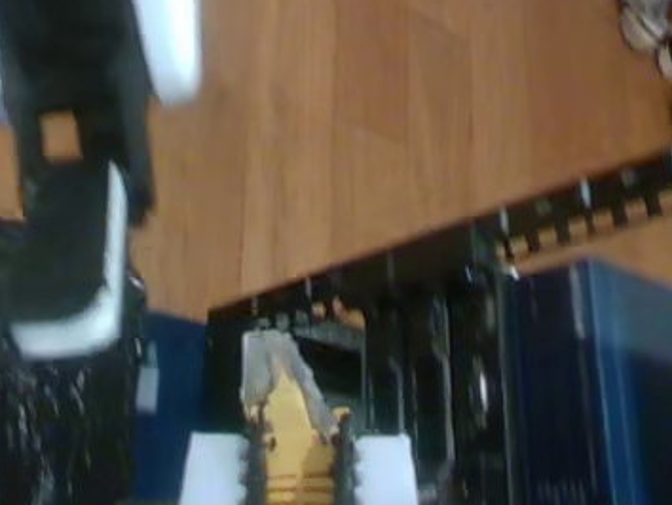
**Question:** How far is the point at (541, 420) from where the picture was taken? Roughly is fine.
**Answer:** 50 centimetres.

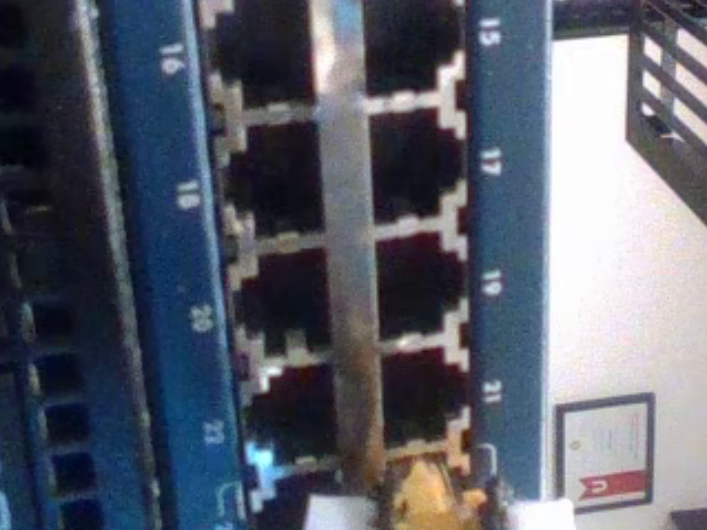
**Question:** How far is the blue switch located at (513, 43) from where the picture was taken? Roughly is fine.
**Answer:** 13 centimetres.

